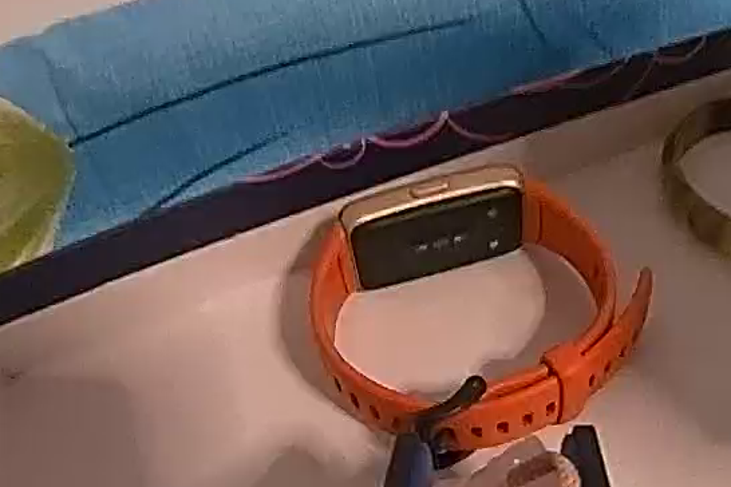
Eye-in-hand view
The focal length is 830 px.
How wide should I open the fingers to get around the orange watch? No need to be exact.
7 cm
